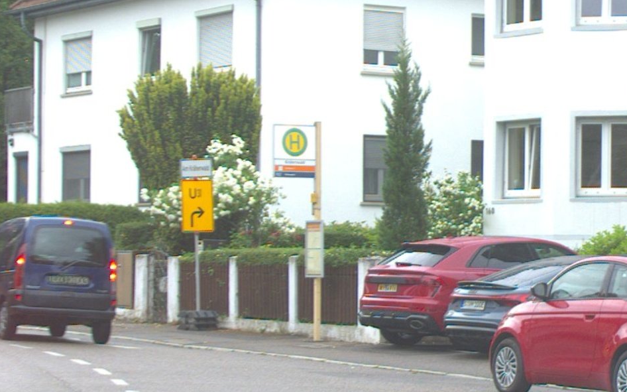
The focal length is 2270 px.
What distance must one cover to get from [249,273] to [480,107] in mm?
14483

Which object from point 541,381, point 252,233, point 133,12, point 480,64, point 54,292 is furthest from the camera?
point 133,12

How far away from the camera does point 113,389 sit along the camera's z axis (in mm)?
19556

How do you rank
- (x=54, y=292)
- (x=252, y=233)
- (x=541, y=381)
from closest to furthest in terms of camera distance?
(x=541, y=381) < (x=54, y=292) < (x=252, y=233)

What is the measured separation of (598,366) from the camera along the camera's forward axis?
22.4 m

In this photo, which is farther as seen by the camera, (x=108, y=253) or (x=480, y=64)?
(x=480, y=64)

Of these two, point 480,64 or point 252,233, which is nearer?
point 252,233

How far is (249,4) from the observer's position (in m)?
51.4

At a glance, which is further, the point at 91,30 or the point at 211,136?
the point at 91,30

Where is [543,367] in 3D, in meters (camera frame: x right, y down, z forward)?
(2.37, 1.76, 23.37)

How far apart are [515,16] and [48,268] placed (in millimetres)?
13326

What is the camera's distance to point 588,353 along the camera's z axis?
74.0ft

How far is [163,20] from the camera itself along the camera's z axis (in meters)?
55.1

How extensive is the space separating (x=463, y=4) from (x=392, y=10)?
1866 millimetres

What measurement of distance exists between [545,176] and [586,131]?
1.43 meters

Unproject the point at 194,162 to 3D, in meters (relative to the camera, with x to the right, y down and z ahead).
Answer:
(-2.24, -0.63, 42.70)

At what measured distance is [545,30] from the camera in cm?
4193

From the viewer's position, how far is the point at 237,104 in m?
42.6

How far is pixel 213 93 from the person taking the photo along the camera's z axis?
140 ft

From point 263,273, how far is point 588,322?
654 inches

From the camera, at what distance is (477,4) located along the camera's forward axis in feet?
171

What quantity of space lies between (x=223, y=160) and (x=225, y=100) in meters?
3.77

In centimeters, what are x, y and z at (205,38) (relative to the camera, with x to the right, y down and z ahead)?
(-250, -363, 5298)
